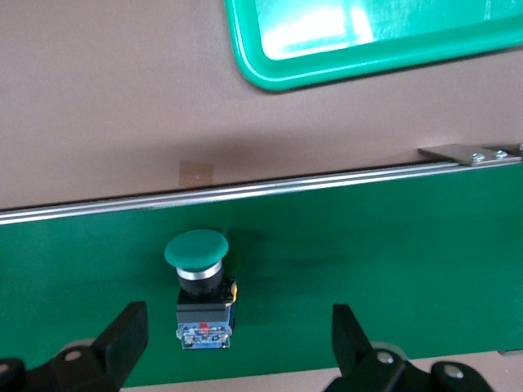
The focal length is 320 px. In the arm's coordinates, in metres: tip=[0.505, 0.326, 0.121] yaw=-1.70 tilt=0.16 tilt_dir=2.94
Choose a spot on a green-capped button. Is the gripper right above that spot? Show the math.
Green-capped button: at (199, 287)
Where the gripper would land: (247, 263)
Offset right in the image ≈ -0.027 m
Offset up in the image ≈ -0.001 m
Image right, in the arm's axes = (cos(yaw), sin(yaw)) = (cos(-1.70), sin(-1.70)) = (-0.129, -0.992)
Image up, in the arm's axes = (-sin(yaw), cos(yaw)) = (0.992, -0.129)
Move = offset right × image right + offset up × image up = -0.027 × (-0.129, -0.992) + (-0.001) × (0.992, -0.129) = (0.002, 0.027) m
New position = tip + move = (0.505, 0.326) + (0.002, 0.027) = (0.507, 0.353) m
Length of the move = √(0.002² + 0.027²) = 0.027 m
Lined up (within 0.02 m)? 0.027 ≥ 0.02, so no
